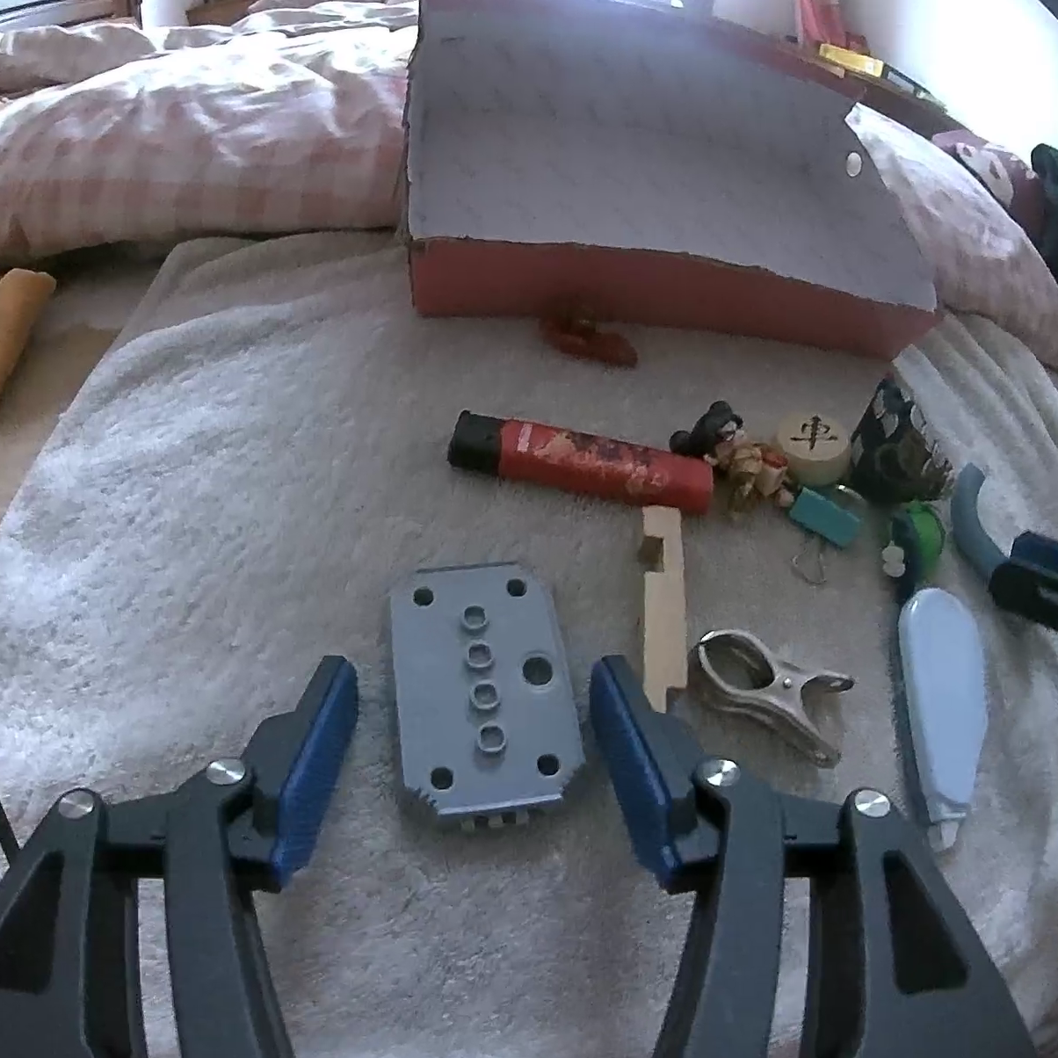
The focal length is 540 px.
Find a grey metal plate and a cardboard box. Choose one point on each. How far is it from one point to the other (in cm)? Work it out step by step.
Grey metal plate: at (486, 713), depth ≈ 11.4 cm
Cardboard box: at (593, 150), depth ≈ 25.1 cm
Difference across the image ≈ 26.8 cm
Depth difference = 25.1 - 11.4 = 13.7 cm
Total distance = √(difference across the image² + depth difference²) = √(26.8² + 13.7²) = 30.1 cm
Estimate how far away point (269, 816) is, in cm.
7.0
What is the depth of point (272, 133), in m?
0.23
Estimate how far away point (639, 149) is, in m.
0.25
